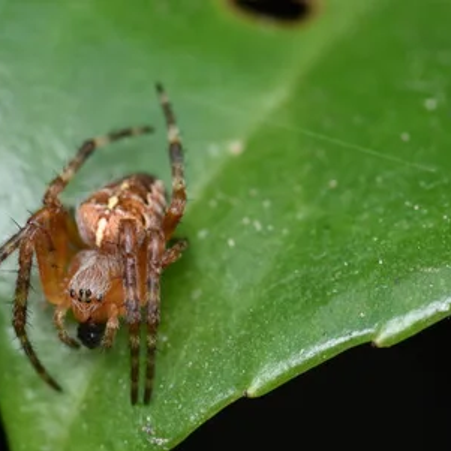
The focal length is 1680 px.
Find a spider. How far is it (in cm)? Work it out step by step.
Position in the image: (98, 258)
Edges: (32, 363), (176, 126)
Apparent size = sqrt((176 - 32)^2 + (363 - 126)^2) = 277 px
True size ≈ 1.2 cm
Depth = focal length * true size / apparent size = 1680 * 1.2 / 277 = 7.3 cm
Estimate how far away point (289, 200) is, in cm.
6.9
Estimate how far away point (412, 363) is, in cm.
8.2
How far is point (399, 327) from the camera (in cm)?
6.3
